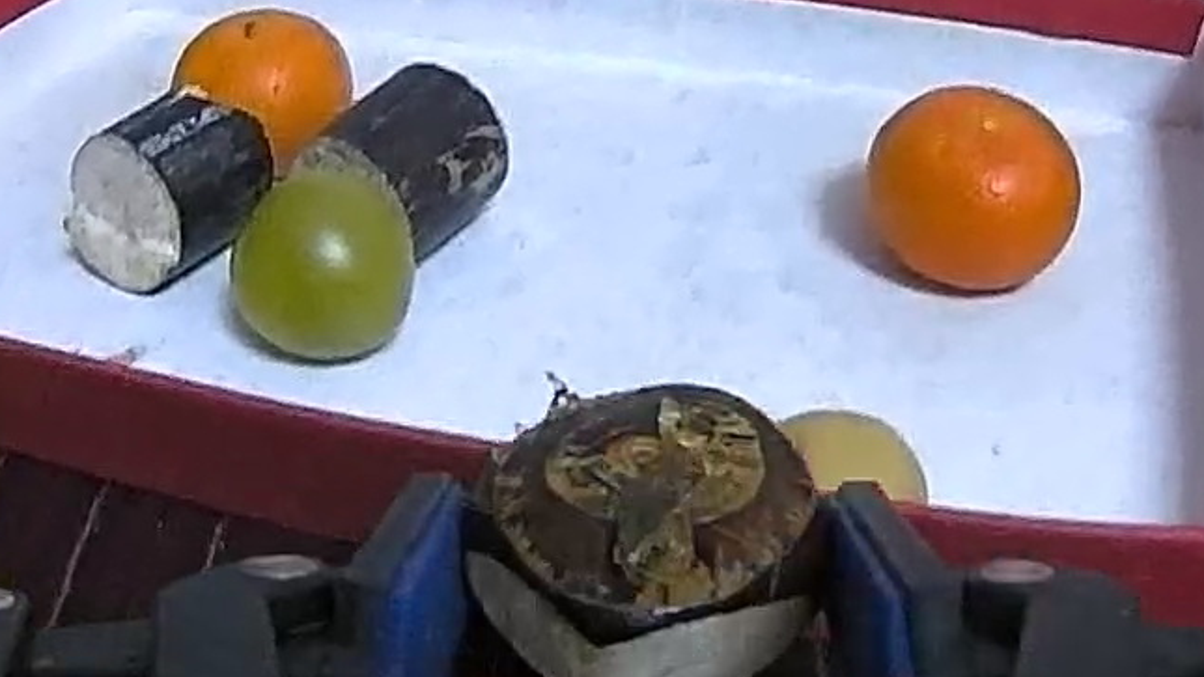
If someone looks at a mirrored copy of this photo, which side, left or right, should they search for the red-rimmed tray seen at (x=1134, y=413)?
left
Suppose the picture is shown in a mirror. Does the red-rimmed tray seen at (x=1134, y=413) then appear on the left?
yes
